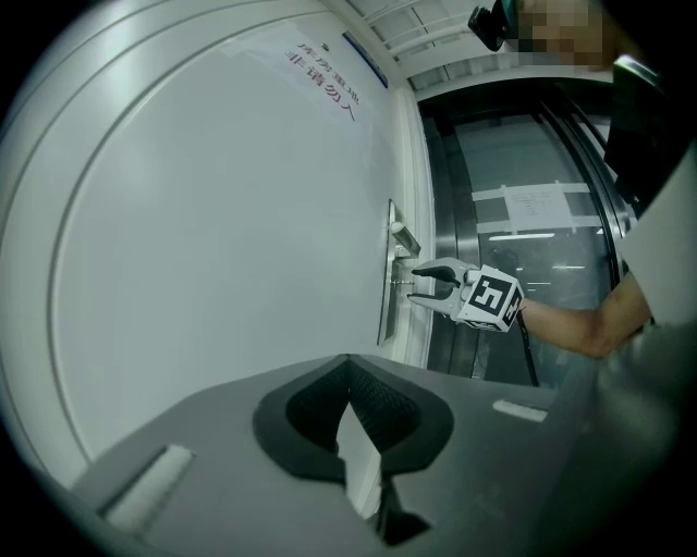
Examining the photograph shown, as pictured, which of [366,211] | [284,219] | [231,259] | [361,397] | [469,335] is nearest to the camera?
[361,397]

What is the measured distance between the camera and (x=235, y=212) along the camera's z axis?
131 millimetres

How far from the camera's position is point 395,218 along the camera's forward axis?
0.382m

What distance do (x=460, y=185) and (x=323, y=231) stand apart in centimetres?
90.2

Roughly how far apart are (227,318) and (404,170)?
0.575 meters

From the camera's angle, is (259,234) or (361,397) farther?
(259,234)

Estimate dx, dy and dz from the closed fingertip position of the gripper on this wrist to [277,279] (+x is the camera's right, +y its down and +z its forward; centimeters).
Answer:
(-8.4, -4.9, 5.6)

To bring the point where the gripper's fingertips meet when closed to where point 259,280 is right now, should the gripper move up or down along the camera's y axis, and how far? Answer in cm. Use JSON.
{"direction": "up", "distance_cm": 4.8}

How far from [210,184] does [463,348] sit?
87.7cm

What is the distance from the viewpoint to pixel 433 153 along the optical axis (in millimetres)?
723

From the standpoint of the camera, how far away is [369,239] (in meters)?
0.301

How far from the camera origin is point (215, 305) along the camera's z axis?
0.388ft

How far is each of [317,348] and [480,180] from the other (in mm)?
1052

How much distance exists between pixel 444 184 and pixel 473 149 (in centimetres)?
40.8

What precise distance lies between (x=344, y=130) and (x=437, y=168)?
2.345 ft

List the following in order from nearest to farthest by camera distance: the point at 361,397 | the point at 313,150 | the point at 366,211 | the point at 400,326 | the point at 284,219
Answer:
the point at 361,397, the point at 284,219, the point at 313,150, the point at 366,211, the point at 400,326

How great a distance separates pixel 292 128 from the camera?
0.547ft

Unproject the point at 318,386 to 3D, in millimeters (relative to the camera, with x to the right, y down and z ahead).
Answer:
(-16, 58, 75)

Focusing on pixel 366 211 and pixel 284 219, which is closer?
pixel 284 219

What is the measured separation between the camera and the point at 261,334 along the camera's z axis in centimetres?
15.1

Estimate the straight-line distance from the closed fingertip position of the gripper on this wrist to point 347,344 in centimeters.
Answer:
15.4

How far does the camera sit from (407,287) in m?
0.393

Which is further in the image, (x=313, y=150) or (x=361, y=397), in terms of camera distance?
(x=313, y=150)

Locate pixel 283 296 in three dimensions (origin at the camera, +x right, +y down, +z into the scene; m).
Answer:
(-0.071, 0.024, 0.172)

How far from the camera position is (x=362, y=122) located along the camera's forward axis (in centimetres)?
28.7

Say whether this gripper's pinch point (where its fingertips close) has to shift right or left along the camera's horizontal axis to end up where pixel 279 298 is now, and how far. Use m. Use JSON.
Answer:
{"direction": "left", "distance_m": 0.082}

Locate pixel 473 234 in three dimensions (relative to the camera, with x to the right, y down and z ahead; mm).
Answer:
(584, -191, 651)
